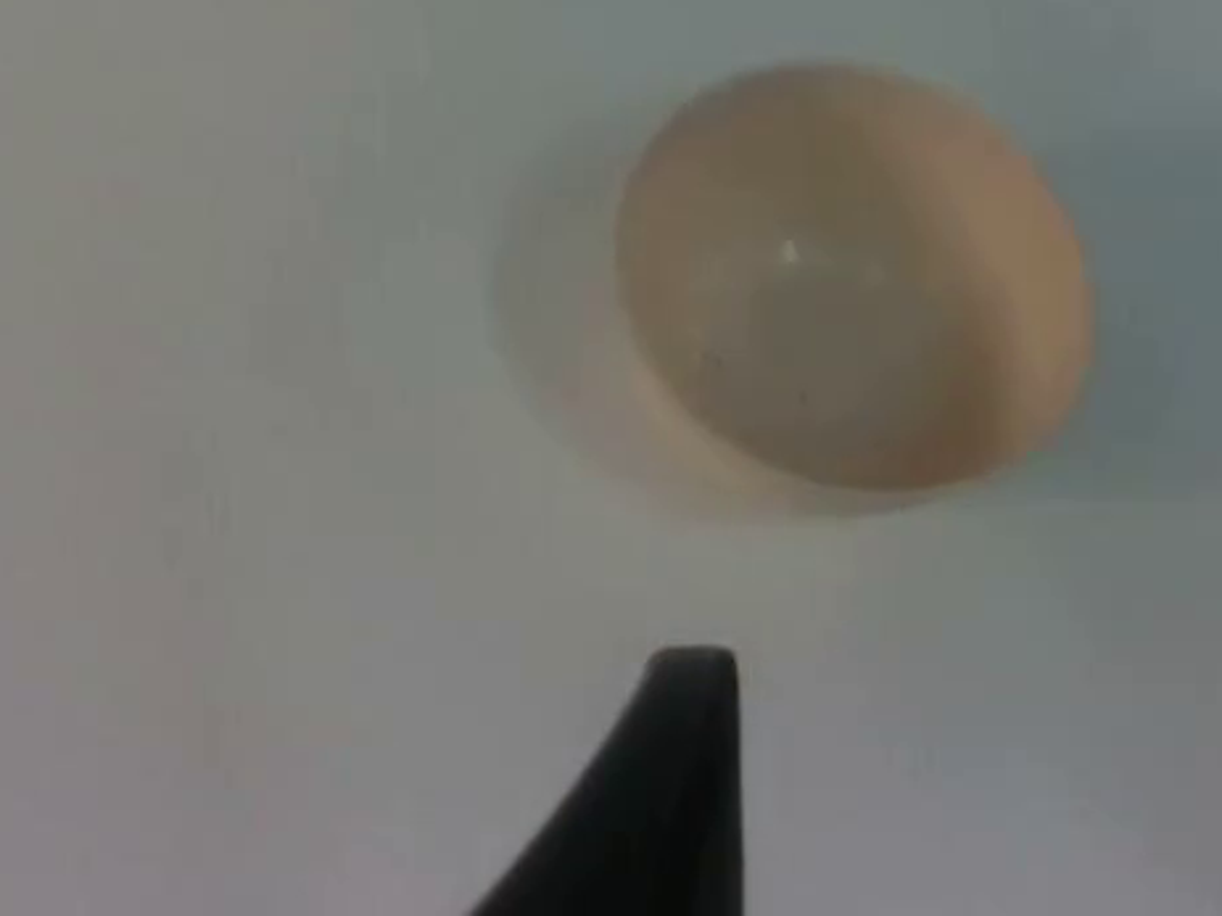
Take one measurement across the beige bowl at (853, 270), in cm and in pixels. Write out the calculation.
Actual span ~ 14.1 cm
Opposite edges: (621, 277), (1083, 277)
Span in pixels = 1083 - 621 = 462 px
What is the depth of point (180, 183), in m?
0.51
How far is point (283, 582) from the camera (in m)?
0.46
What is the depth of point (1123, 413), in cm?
54.9
